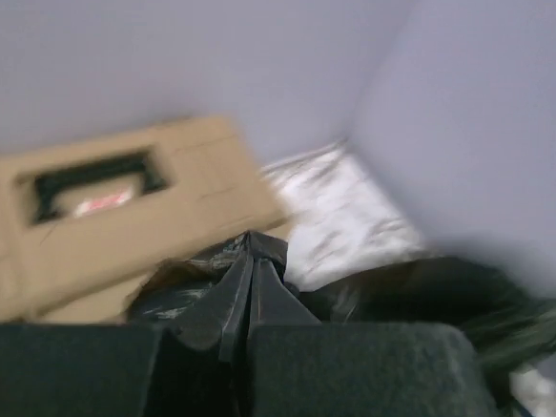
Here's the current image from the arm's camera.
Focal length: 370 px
1. Need the closer of the spot at pixel (158, 148) and the spot at pixel (154, 371) to the camera.
The spot at pixel (154, 371)
2. Distance of the spot at pixel (83, 116) from the lens? A rough figure will do.
485 mm
3. Between the spot at pixel (360, 213) and the spot at pixel (147, 191), which is at greater depth?
The spot at pixel (360, 213)
4. If I'm looking through this camera, how far away is the spot at pixel (281, 10)? A rough figure will do.
522 mm
5. Tell me how far it is between the spot at pixel (209, 66) and the spot at pixel (147, 191). A rough figure will do.
211 mm
6. At what distance from the camera does the spot at pixel (209, 66) appear? A rough figure will do.
534 mm
